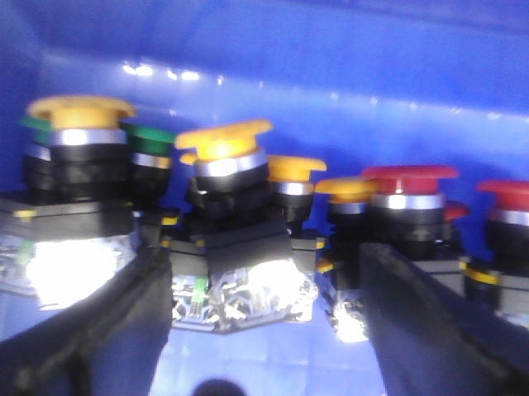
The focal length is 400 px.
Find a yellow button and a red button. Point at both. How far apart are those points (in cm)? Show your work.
Yellow button: pixel (76, 110), depth: about 15.0 cm
Red button: pixel (399, 179), depth: about 16.2 cm
Difference across the image: about 12.6 cm
Depth difference = 16.2 - 15.0 = 1.2 cm
Straight-line distance = sqrt(difference across the image^2 + depth difference^2) = sqrt(12.6^2 + 1.2^2) = 12.7 cm
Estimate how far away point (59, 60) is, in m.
0.206
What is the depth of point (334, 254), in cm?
19.3
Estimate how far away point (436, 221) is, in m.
0.163
